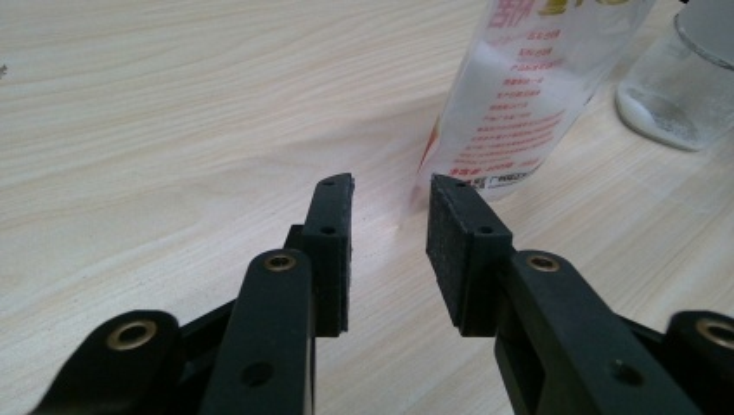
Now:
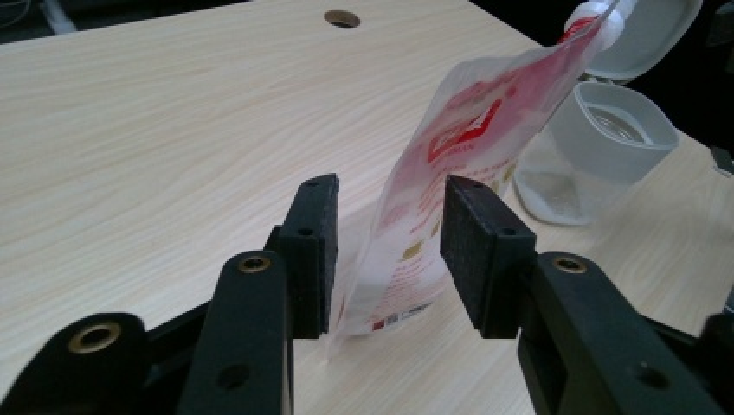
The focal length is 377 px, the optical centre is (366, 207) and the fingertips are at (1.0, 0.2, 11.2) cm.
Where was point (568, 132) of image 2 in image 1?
[710, 17]
